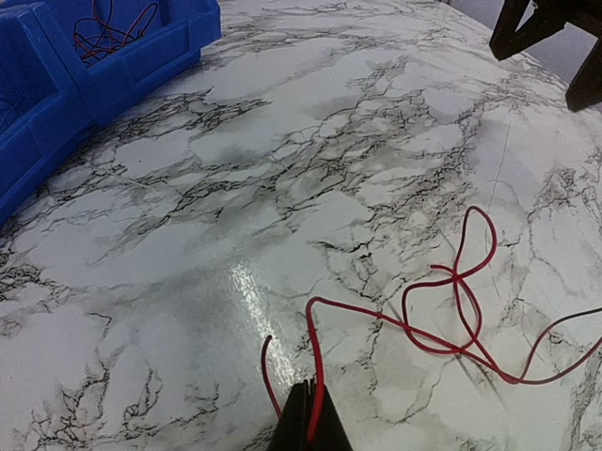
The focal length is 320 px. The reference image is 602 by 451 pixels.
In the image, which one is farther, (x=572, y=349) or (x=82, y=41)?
(x=82, y=41)

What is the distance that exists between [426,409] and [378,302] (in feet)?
0.192

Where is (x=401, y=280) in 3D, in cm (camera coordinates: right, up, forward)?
(4.9, -2.5, 16.0)

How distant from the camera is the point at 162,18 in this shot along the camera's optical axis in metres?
0.250

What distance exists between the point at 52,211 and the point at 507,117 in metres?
0.408

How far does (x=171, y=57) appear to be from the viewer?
8.71 inches

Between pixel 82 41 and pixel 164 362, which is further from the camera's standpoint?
pixel 82 41

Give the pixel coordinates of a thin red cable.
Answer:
[461,310]

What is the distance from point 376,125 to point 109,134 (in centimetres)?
20.9

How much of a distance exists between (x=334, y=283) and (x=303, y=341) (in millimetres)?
34

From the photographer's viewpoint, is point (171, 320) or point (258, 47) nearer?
point (171, 320)

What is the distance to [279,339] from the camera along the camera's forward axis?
13.9 cm

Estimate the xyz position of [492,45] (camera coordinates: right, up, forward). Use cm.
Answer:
(10.8, 10.9, 14.1)

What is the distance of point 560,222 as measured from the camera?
19.8 cm

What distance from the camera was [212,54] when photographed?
0.283 m

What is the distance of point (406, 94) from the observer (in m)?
0.266

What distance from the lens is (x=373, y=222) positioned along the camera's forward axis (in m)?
0.180

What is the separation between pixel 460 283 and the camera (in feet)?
0.531
